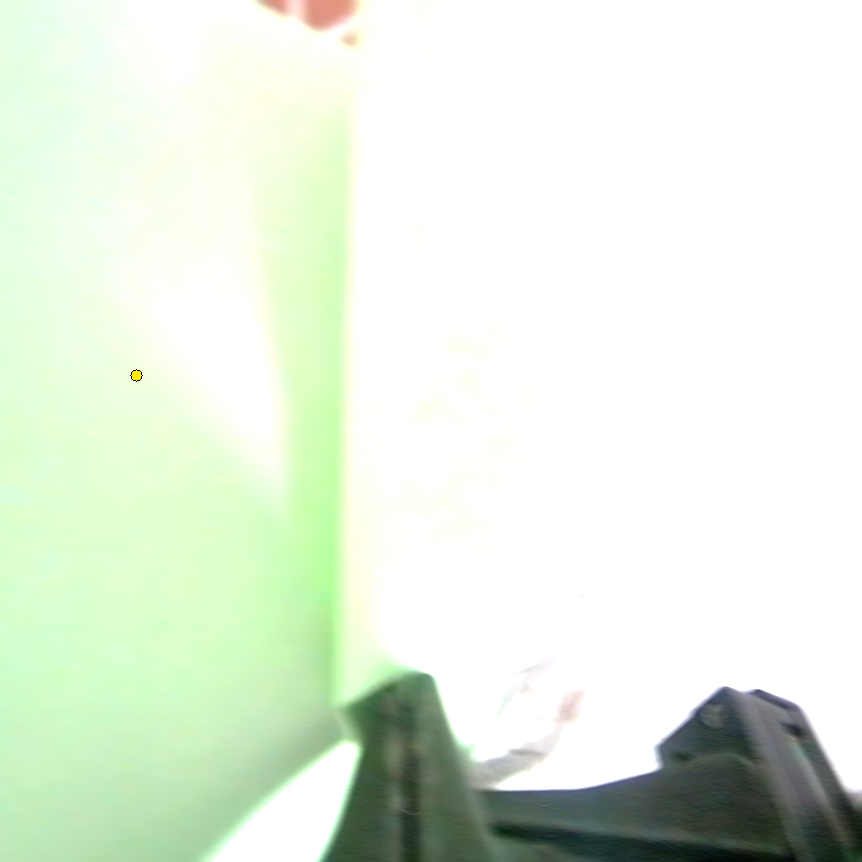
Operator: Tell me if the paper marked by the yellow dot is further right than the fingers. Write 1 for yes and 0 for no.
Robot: 0
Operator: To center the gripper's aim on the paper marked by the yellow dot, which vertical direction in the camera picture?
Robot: up
